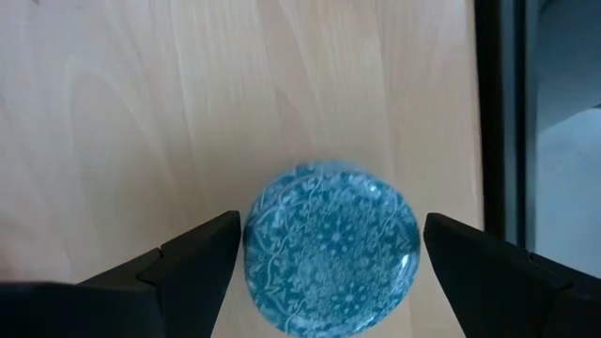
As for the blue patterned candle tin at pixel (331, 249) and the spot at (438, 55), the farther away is the spot at (438, 55).
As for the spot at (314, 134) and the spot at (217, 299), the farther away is the spot at (314, 134).
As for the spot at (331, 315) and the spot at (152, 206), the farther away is the spot at (152, 206).
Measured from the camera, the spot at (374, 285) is 10.5 centimetres away.
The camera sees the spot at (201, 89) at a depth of 12.1 centimetres.
